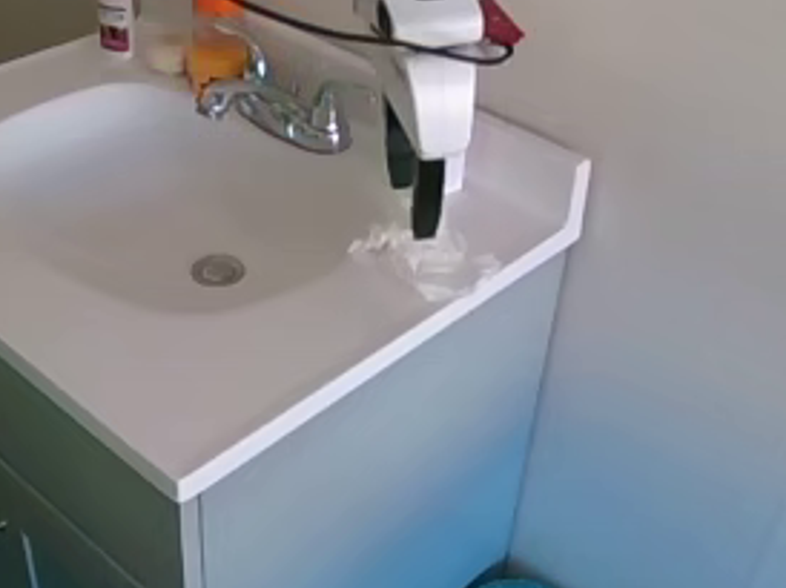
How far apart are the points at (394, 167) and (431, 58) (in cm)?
19.4
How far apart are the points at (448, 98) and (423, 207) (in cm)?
11.8
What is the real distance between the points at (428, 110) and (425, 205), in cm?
11.0
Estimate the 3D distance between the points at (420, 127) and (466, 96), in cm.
3.8
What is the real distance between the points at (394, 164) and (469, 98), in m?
0.182
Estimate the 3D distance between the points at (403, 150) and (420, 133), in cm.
16.3
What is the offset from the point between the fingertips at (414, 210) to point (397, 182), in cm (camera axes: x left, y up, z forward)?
1.2, 2.6, 2.9
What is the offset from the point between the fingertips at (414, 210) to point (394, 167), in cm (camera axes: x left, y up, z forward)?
1.5, 3.8, 2.1
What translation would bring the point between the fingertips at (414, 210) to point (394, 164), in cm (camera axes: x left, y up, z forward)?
1.5, 4.0, 2.0
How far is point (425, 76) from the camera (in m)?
0.769
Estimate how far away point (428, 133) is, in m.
0.785
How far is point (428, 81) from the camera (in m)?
0.770
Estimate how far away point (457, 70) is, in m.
0.771
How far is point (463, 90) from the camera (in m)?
0.775
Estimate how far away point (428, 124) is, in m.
0.782
